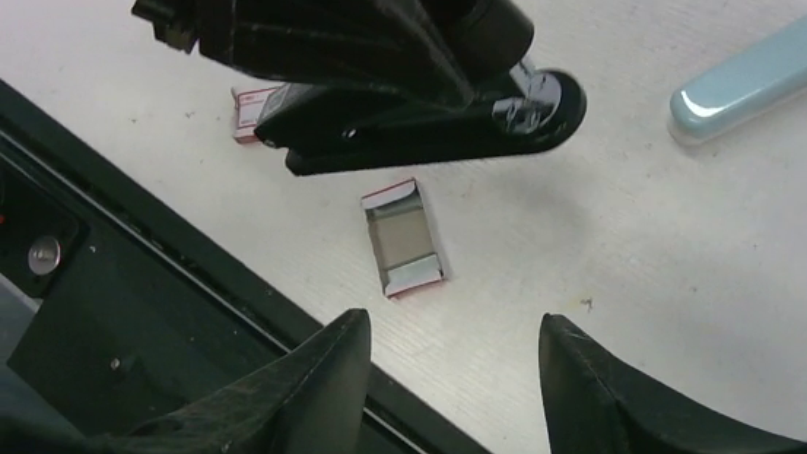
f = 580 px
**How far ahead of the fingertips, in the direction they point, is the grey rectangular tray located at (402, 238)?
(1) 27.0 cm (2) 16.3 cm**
(2)

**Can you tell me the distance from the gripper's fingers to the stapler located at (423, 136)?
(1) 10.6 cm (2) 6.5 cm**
(1)

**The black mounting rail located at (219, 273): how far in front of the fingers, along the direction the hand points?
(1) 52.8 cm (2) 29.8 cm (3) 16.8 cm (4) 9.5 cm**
(3)

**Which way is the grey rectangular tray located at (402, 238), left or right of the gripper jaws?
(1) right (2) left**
(2)

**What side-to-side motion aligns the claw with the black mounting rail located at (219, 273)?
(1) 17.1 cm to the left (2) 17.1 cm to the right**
(1)

